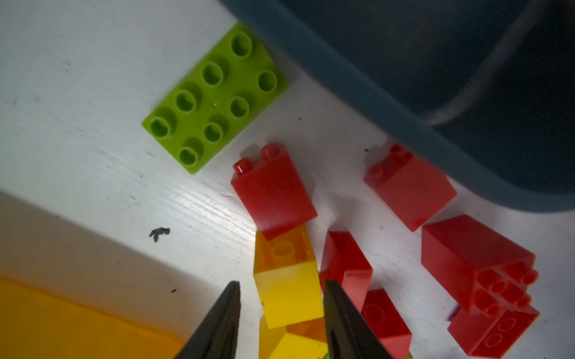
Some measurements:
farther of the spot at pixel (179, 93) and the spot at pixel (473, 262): The spot at pixel (473, 262).
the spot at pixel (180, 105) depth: 8.8 cm.
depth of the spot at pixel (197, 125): 9.5 cm.
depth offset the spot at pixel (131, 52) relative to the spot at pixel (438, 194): -2.2 cm.
